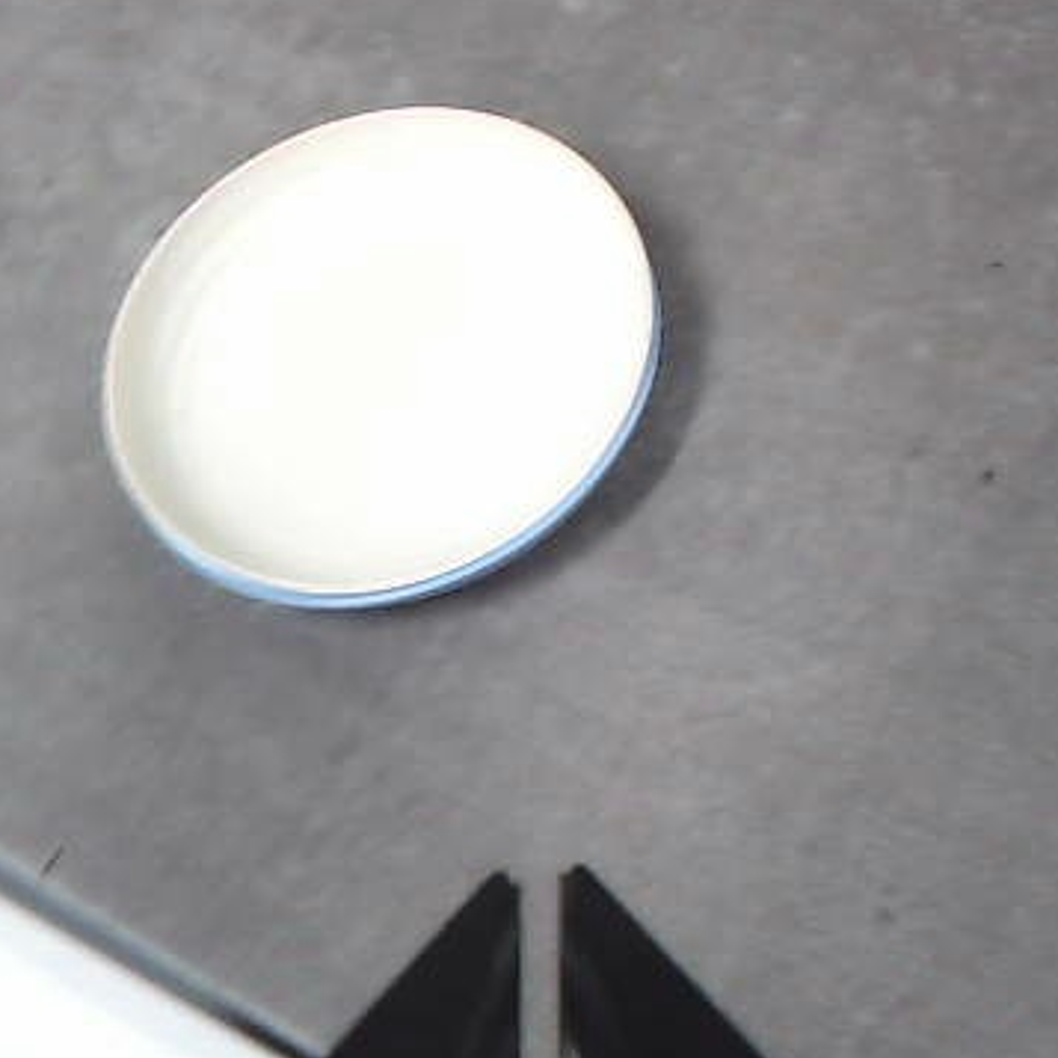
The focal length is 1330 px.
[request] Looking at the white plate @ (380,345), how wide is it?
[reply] Around 205 mm
